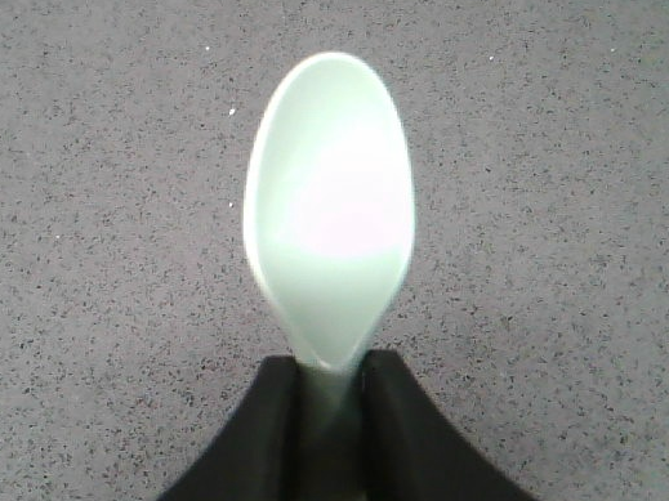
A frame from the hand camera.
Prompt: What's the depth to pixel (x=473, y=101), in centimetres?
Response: Around 46.3 centimetres.

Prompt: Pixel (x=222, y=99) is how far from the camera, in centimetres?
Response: Looks like 46.3 centimetres.

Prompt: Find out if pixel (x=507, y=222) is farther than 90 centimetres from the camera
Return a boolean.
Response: false

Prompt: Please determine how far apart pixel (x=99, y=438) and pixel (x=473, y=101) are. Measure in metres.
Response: 0.333 metres or so.

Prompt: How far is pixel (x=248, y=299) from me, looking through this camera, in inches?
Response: I'd estimate 15.7 inches.

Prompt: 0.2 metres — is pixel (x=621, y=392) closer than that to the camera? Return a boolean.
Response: false

